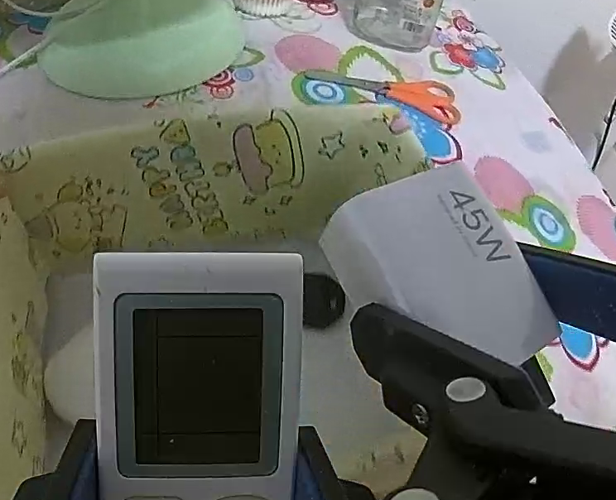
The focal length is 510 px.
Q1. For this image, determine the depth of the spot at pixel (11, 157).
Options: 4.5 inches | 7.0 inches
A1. 7.0 inches

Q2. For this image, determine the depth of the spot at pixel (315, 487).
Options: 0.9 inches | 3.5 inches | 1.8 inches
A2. 3.5 inches

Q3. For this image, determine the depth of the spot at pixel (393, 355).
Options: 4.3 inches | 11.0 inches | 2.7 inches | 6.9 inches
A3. 4.3 inches

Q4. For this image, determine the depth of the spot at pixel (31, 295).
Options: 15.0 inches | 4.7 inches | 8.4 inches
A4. 8.4 inches

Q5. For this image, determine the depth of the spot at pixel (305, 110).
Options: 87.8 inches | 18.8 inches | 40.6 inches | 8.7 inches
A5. 8.7 inches

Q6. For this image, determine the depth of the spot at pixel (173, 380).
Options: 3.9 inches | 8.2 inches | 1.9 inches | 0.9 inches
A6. 3.9 inches

